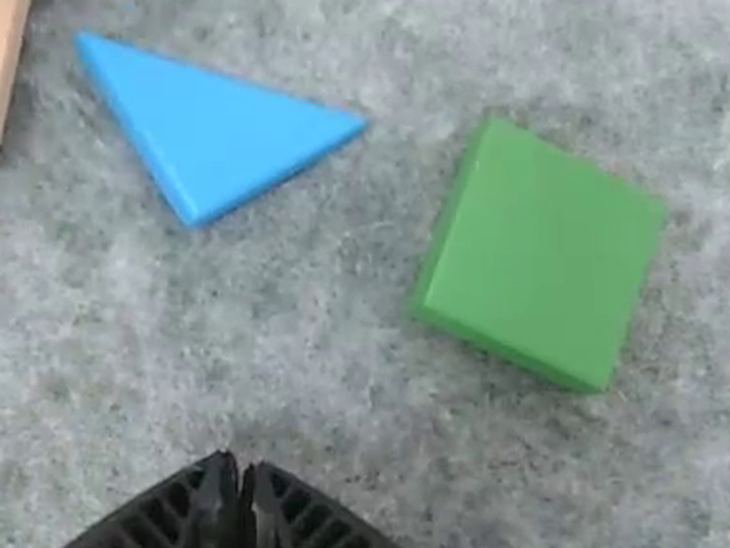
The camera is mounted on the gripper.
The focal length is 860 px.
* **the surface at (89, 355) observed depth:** 133 millimetres
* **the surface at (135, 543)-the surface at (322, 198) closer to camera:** the surface at (135, 543)
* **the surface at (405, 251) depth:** 150 millimetres
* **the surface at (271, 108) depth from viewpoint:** 140 millimetres
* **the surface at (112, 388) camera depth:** 133 millimetres
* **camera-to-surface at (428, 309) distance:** 139 millimetres
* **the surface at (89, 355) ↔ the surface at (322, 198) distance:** 47 millimetres
